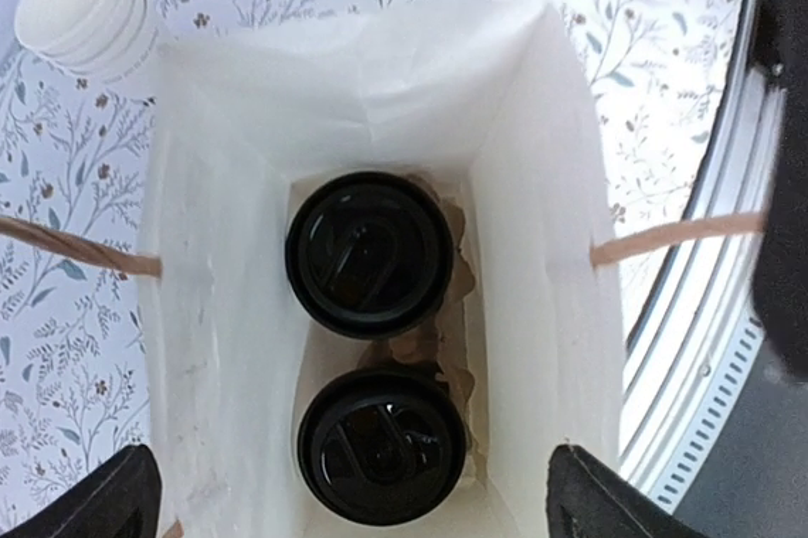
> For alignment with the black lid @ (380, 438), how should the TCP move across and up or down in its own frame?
1.5 centimeters right / 10.5 centimeters down
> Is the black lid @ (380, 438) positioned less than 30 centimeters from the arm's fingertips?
Yep
